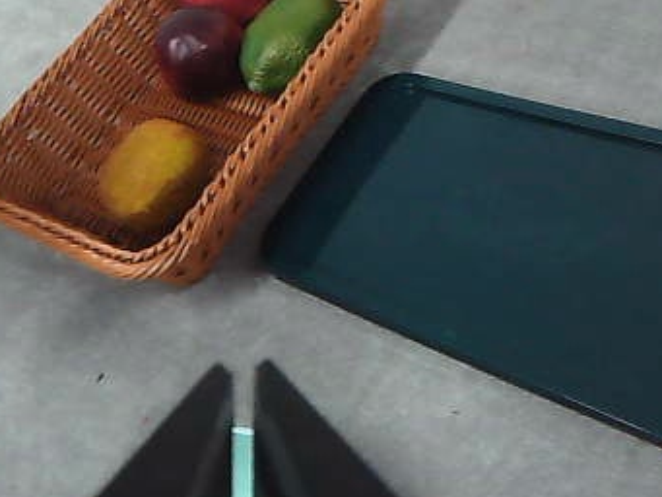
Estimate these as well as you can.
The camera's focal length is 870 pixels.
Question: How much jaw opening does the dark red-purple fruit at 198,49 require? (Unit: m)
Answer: 0.051

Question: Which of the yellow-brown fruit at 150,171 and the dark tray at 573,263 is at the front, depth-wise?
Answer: dark tray

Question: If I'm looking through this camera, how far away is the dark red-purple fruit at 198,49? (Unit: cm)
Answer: 54.8

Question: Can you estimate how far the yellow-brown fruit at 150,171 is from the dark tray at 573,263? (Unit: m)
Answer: 0.232

